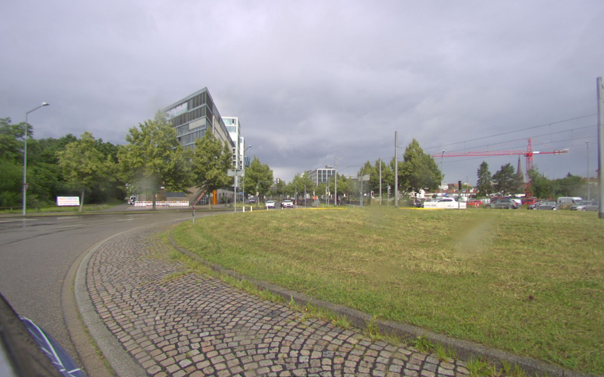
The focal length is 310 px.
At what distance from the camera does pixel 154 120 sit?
42470mm

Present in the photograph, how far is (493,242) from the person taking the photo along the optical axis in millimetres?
7759

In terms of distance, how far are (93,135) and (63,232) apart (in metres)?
26.0

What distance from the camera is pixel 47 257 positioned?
772cm

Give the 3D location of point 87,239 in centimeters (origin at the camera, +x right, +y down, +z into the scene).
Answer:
(-729, 177, 1091)

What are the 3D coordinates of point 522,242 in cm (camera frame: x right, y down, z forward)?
(554, 131, 774)

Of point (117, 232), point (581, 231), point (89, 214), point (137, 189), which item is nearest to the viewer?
point (581, 231)

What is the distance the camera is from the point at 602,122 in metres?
19.2

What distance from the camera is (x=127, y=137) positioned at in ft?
140

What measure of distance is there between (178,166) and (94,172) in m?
9.36

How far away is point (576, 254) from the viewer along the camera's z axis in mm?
6215

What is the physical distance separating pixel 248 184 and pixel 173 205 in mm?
17634

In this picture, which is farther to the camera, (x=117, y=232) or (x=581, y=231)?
(x=117, y=232)

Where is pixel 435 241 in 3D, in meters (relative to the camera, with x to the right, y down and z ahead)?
(3.52, 1.33, 8.00)

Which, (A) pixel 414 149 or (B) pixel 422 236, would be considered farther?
(A) pixel 414 149

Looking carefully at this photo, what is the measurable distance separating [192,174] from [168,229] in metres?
35.3

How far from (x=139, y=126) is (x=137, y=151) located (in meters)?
3.44

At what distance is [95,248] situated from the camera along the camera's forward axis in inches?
351

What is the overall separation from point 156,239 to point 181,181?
33.6 meters

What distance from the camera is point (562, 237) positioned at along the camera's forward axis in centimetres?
825

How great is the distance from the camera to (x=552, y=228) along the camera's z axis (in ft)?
33.5

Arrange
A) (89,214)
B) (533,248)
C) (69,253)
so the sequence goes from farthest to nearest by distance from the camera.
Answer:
(89,214) → (69,253) → (533,248)

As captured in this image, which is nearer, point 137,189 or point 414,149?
point 137,189
